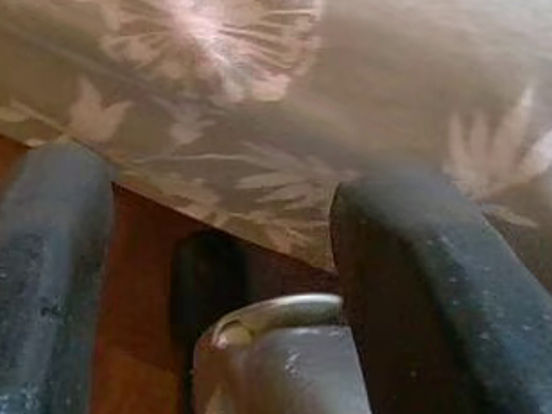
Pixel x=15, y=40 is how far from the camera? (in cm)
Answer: 26.9 cm
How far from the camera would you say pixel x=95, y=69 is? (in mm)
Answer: 275 mm
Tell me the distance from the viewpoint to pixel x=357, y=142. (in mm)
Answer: 275 mm
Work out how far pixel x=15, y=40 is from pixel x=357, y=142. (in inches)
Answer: 5.5 in
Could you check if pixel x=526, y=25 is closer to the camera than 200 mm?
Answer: No
